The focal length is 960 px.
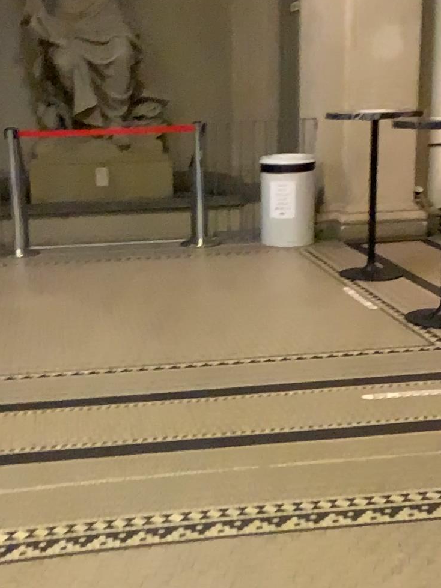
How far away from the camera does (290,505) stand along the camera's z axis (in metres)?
3.13

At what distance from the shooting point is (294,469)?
11.2 ft

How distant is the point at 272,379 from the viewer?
14.3 ft

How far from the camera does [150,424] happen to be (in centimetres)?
387

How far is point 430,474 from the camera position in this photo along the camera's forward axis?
3.35 meters

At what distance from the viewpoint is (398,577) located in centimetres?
267
